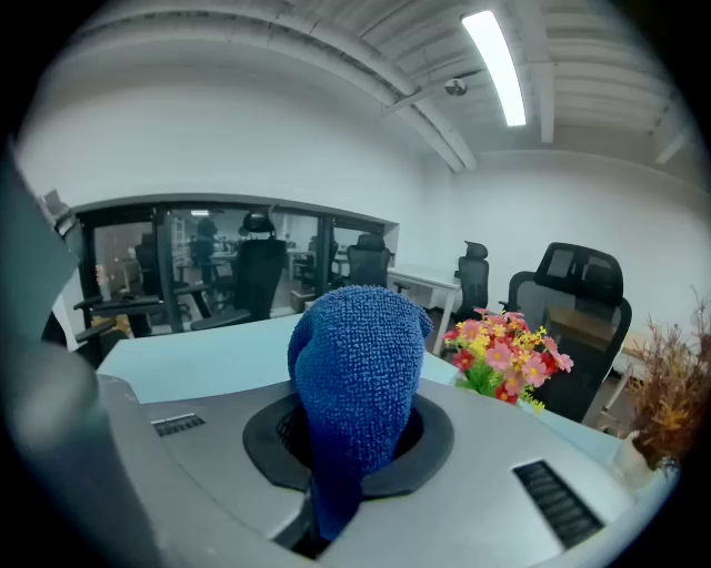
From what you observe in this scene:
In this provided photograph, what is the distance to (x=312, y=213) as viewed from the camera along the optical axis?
2076mm

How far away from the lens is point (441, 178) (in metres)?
2.711

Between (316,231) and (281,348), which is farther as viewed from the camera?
(316,231)

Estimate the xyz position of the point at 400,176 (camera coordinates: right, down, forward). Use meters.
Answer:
(0.757, -1.725, 2.429)

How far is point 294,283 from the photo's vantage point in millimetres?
2122

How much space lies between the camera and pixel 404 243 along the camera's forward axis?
272.6 centimetres

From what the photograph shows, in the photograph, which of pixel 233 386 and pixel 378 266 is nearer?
pixel 233 386

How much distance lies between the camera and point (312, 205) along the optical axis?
5.532ft

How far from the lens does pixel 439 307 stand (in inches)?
124.30

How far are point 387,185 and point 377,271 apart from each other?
51.01 inches

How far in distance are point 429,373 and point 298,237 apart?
2052 millimetres

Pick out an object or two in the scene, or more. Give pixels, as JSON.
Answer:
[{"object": "cloth", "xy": [358, 383]}]

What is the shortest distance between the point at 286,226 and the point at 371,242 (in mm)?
1072

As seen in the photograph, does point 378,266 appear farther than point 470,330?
Yes

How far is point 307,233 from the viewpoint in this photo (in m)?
2.101

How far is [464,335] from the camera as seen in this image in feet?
0.629

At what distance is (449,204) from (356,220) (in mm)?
1814

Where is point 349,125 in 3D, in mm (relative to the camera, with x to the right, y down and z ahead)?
(-56, -1982, 1672)
